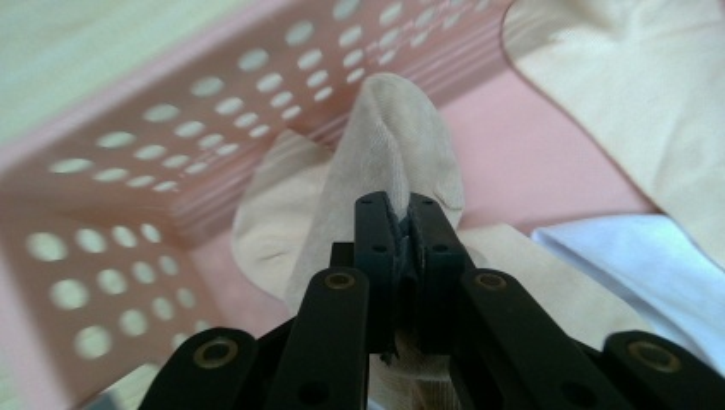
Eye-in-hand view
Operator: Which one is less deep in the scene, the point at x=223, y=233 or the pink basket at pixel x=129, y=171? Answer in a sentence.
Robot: Depth-wise, of the point at x=223, y=233 and the pink basket at pixel x=129, y=171, the nearer is the pink basket at pixel x=129, y=171.
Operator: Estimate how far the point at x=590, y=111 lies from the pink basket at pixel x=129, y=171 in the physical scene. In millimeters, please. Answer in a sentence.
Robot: Between the pink basket at pixel x=129, y=171 and the point at x=590, y=111, the distance is 188 mm.
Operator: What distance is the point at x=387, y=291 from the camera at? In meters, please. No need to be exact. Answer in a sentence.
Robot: Seen from the camera, the point at x=387, y=291 lies at a depth of 0.08 m.
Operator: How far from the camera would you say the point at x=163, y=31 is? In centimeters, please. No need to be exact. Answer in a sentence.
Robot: From the viewpoint of this photo, the point at x=163, y=31 is 18 cm away.
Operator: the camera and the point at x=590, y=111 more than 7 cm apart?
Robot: Yes.
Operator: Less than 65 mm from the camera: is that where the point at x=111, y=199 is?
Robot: No.
